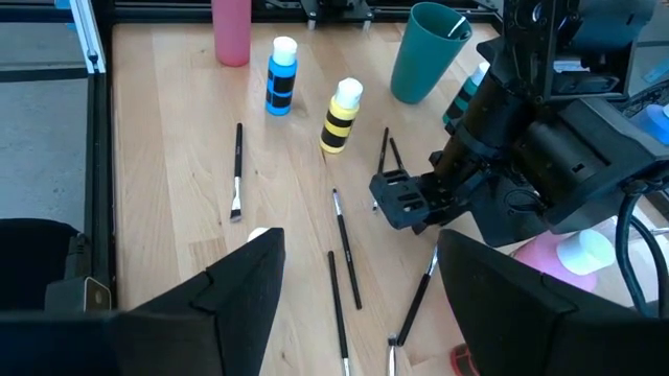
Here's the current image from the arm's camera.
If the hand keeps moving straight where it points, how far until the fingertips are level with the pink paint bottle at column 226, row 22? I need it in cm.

About 38.7 cm, forward only.

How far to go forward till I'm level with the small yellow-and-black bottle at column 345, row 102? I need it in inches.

11.2 in more.

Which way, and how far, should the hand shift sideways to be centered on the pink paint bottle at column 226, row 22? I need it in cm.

That's 14.9 cm left.

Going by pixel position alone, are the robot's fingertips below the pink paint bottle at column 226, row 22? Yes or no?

Yes.

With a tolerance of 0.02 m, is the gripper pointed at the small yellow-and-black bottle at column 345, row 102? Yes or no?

Yes

